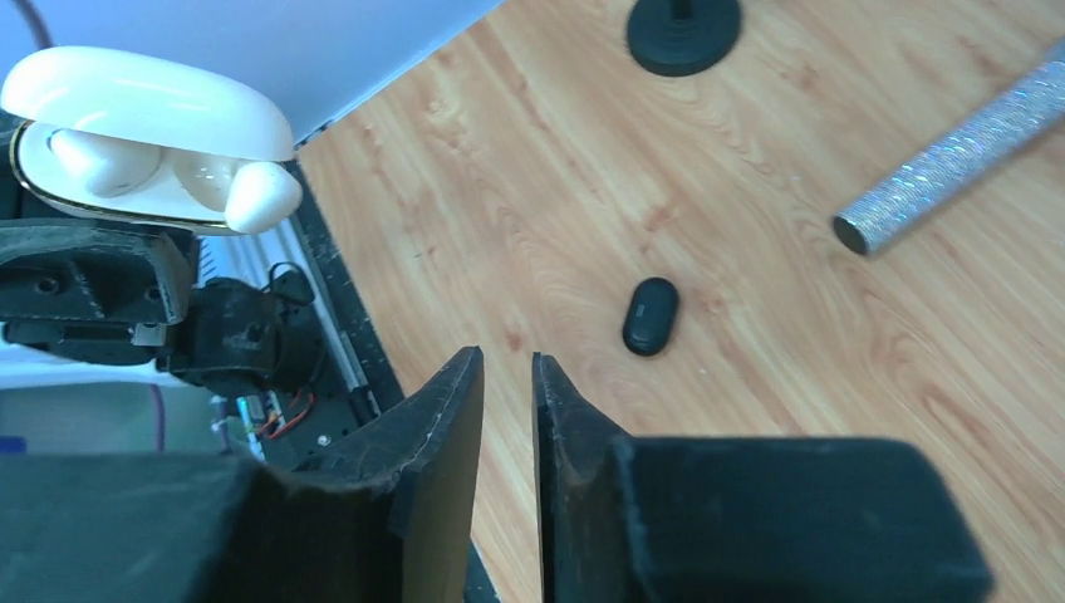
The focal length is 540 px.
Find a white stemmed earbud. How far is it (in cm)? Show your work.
Location: (108, 163)
Edges: (96, 195), (107, 136)
Span in pixels = √((107 - 96)² + (195 - 136)²) = 60 px
Physical span ≈ 1.3 cm
Distance = focal length × physical span / span in pixels = 540 × 1.3 / 60 = 11.7 cm
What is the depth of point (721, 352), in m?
0.434
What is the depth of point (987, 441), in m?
0.369
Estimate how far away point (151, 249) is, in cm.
14.0
